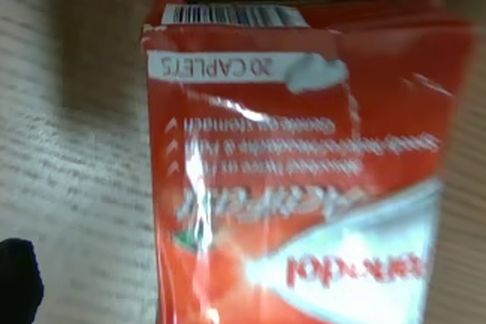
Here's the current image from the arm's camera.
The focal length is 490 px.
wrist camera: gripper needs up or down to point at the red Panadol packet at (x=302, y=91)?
up
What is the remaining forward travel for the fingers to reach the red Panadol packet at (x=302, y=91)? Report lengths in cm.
about 1.7 centimetres
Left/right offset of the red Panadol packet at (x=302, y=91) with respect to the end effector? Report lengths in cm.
right: 1.0 centimetres
